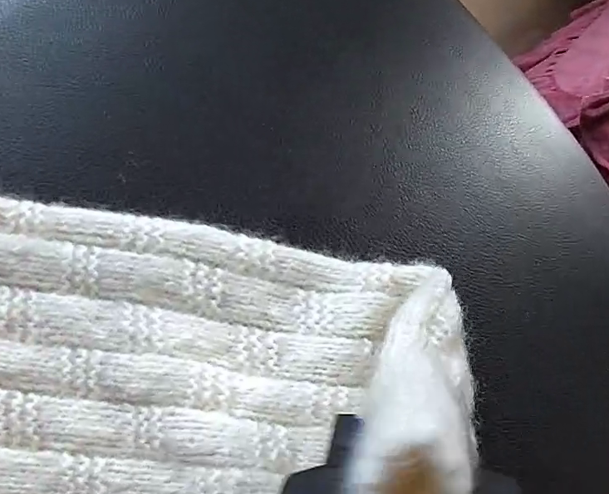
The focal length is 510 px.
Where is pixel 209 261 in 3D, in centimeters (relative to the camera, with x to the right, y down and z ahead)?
(-3.0, 0.4, 15.7)

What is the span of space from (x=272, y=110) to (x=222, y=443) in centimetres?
13.1

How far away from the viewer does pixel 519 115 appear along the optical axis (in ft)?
0.93

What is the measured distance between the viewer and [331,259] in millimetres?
175

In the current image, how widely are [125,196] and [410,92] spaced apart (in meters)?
0.15

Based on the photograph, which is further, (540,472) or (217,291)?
(540,472)

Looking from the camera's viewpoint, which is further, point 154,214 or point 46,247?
point 154,214

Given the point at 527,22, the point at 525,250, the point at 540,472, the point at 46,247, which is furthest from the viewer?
the point at 527,22

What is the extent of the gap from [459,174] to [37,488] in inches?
8.60

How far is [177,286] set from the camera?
0.497 ft

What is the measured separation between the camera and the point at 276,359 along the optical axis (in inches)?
6.21

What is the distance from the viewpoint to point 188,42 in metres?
0.20

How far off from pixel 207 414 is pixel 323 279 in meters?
0.06

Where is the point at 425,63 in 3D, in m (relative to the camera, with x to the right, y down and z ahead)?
(0.062, -0.101, 0.259)

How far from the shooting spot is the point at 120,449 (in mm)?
128

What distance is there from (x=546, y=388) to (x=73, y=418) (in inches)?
8.01

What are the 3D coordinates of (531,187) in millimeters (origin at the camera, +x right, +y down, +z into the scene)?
(124, -35, 262)

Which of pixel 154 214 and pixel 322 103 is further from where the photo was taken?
pixel 322 103

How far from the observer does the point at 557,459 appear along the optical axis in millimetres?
206

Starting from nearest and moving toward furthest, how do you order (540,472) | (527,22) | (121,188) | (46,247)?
1. (46,247)
2. (121,188)
3. (540,472)
4. (527,22)

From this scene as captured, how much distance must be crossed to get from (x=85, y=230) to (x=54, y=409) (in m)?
0.05

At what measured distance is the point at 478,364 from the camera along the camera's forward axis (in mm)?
205

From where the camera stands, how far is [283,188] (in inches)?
7.70
